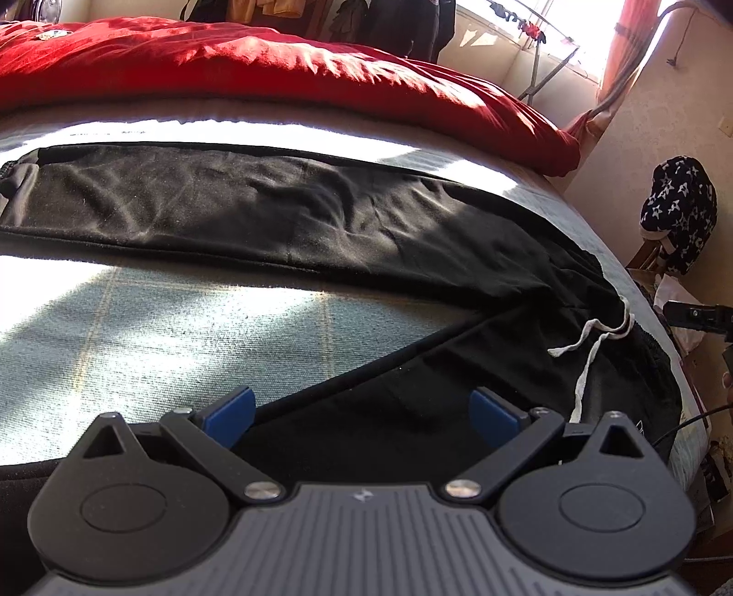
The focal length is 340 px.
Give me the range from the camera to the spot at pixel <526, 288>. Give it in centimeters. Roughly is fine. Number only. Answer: 31
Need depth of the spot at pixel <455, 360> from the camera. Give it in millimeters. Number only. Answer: 246
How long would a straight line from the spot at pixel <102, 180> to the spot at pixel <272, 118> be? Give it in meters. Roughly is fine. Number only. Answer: 0.30
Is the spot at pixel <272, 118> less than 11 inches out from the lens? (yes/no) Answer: No.
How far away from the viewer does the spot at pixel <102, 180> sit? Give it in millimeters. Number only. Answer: 259
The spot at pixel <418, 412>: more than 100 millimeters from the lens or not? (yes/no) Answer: Yes.
